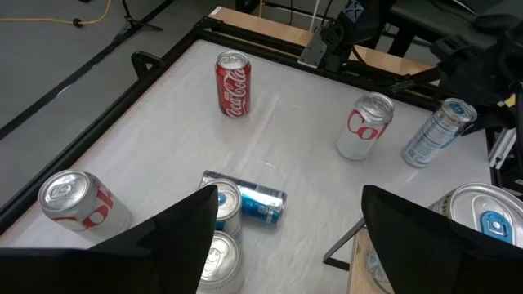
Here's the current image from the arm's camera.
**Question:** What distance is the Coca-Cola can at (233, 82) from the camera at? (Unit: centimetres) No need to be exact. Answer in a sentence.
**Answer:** Seen from the camera, the Coca-Cola can at (233, 82) lies at a depth of 46 centimetres.

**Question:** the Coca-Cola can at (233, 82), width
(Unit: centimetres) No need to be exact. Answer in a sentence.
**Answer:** To grasp the Coca-Cola can at (233, 82), the gripper must open about 6 centimetres.

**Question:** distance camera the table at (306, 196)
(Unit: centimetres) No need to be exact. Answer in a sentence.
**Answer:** From the lens, the table at (306, 196) is about 46 centimetres away.

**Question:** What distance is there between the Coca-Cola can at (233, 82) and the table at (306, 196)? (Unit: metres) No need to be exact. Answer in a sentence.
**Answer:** Measured point to point, the Coca-Cola can at (233, 82) and the table at (306, 196) are 0.24 metres apart.

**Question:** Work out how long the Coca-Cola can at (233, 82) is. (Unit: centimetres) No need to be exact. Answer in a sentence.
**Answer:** The longest measurement of the Coca-Cola can at (233, 82) is around 13 centimetres.

